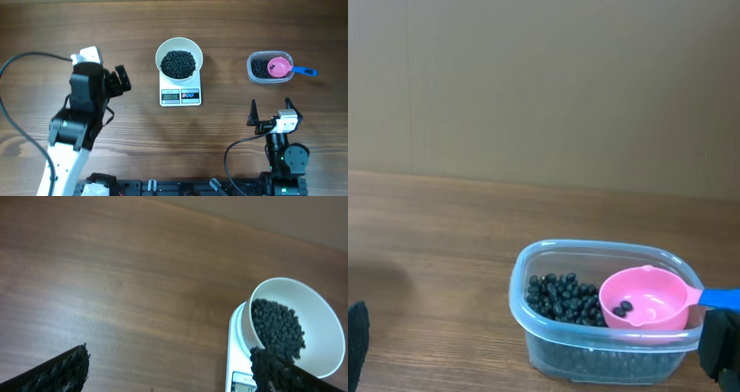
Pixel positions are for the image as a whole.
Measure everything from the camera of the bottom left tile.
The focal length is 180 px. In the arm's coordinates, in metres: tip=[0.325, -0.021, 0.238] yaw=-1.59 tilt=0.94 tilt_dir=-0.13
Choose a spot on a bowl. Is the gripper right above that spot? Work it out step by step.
Bowl: at (326, 313)
Spot straight below the gripper: (154, 376)
Offset right in the picture ≈ 0.297 m
Offset up in the picture ≈ 0.100 m
Picture right, in the arm's axes = (cos(yaw), sin(yaw)) = (cos(-1.59), sin(-1.59)) = (-0.019, -1.000)
Picture up, in the arm's axes = (-sin(yaw), cos(yaw)) = (1.000, -0.019)
Move = offset right × picture right + offset up × picture up = 0.297 × (-0.019, -1.000) + 0.100 × (1.000, -0.019) = (0.094, -0.299) m
New position = tip + move = (0.325, -0.021) + (0.094, -0.299) = (0.419, -0.320) m
Length of the move = √(0.094² + (-0.299)²) = 0.313 m
Lined up (within 0.02 m)? 0.313 ≥ 0.02, so no
